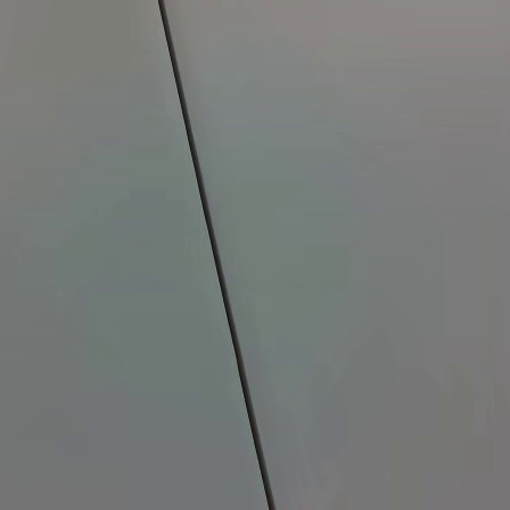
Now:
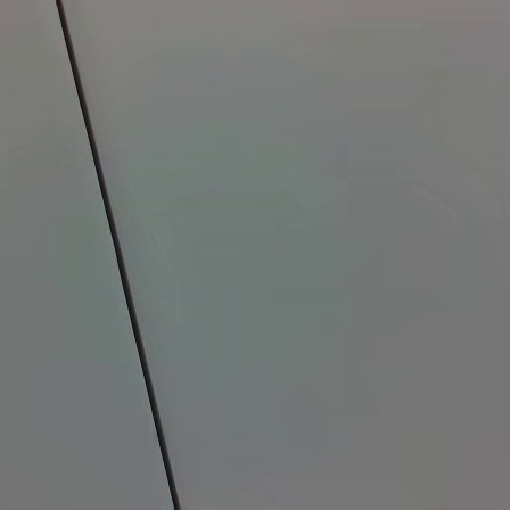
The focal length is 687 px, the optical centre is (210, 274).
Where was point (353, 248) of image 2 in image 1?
[482, 355]
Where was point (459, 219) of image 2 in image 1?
out of view
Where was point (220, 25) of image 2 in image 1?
[339, 131]
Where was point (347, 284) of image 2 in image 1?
[477, 392]
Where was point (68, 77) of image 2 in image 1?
[193, 183]
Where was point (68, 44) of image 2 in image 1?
[193, 152]
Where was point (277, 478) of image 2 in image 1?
out of view
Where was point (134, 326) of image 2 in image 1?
[254, 430]
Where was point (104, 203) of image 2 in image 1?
[224, 304]
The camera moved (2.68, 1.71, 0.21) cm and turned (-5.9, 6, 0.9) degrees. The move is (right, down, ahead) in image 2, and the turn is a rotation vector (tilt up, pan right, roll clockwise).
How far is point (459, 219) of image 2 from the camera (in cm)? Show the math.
Same point in image 1: out of view, so can't triangulate
Depth ≈ 40.9 cm
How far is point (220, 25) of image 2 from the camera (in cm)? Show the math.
Same point in image 1: (339, 131)
Lens distortion: small
Without the rotation = (339, 131) rotated by (5.9, -6, -0.9) degrees = (265, 56)
Disparity in x = 265 - 220 = 45 px
Pixels from centre = 265 - 210 = 55 px
Depth = (focal length × move right - pixels from centre × move ahead) / disparity = (687 × 2.68 - 55 × 0.21) / 45 = (1841.16 - 11.55) / 45 = 1829.61 / 45 = 40.7 cm
